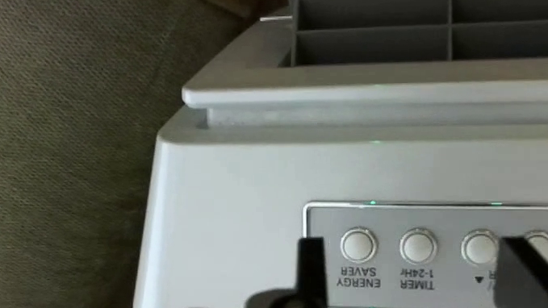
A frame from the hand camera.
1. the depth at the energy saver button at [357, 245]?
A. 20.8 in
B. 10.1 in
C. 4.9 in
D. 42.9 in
B
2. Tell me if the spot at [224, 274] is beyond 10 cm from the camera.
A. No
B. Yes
B
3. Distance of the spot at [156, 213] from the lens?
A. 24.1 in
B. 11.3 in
B
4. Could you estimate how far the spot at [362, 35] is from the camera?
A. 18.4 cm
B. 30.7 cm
B
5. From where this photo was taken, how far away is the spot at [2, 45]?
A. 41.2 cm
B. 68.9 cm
A
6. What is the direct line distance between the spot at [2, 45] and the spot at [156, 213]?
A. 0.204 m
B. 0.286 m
A
